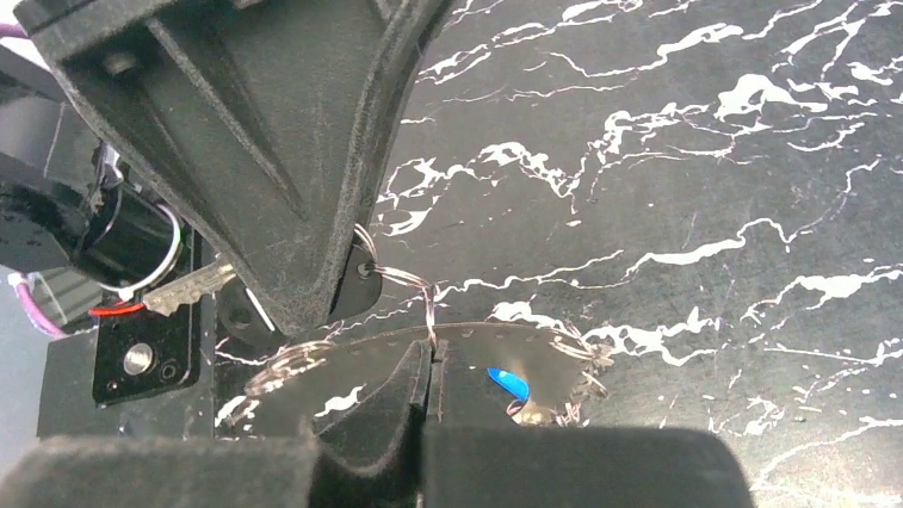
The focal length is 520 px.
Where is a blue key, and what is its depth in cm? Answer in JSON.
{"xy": [511, 382], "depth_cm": 27.3}
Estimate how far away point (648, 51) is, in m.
0.33
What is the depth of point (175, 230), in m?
0.34
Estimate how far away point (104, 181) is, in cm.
29.5
